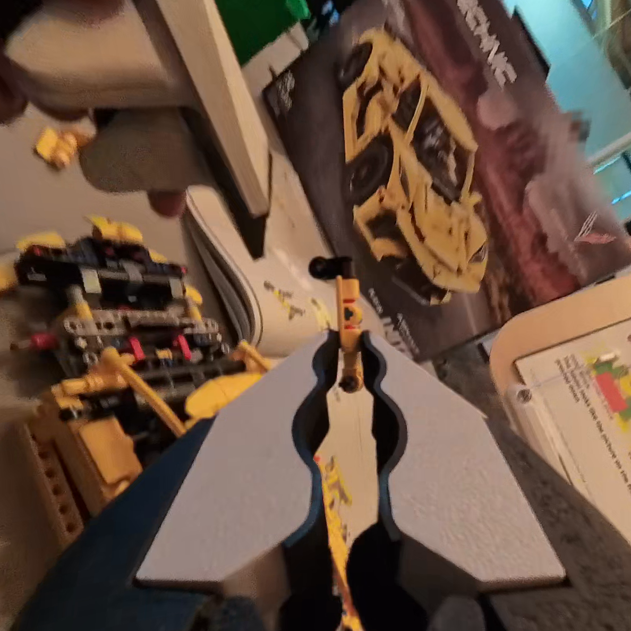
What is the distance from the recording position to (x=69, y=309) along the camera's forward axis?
20.6 centimetres

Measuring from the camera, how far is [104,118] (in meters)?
0.188

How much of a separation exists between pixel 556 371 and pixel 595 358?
0.118ft

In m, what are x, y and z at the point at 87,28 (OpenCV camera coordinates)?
(-0.061, -0.076, 0.140)

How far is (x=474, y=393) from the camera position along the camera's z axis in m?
0.907

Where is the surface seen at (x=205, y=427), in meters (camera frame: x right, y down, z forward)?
(-0.023, 0.026, 0.093)

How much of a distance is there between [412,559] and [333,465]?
0.837 feet

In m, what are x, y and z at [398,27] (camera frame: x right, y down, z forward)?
(0.092, -0.289, 0.492)

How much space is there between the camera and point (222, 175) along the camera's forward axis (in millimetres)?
180

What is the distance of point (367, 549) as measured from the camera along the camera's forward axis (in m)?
0.254

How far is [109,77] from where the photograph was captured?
0.451ft

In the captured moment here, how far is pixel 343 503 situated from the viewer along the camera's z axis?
30.4 cm

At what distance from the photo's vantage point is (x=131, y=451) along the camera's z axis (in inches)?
6.78

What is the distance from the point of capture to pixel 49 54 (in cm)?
13.7
